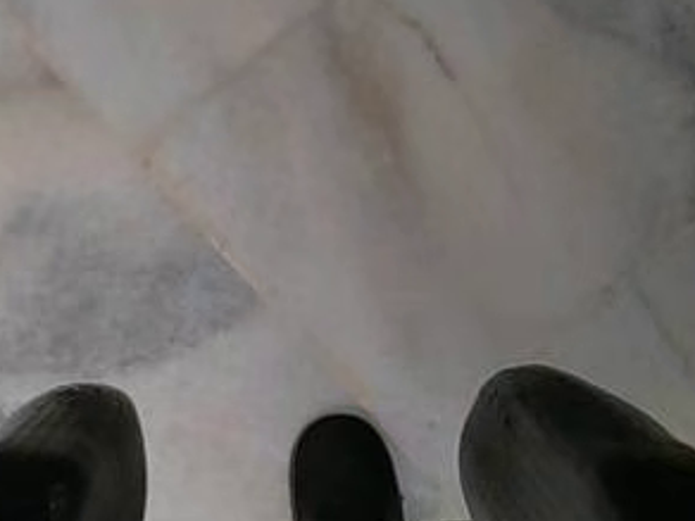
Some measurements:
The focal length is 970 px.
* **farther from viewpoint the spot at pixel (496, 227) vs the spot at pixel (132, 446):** spot at pixel (496, 227)
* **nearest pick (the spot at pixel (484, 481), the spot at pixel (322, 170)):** spot at pixel (484, 481)
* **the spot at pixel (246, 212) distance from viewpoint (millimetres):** 687
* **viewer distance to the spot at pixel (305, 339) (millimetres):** 675
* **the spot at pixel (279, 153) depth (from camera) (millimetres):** 696
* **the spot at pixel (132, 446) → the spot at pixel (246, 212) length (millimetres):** 592
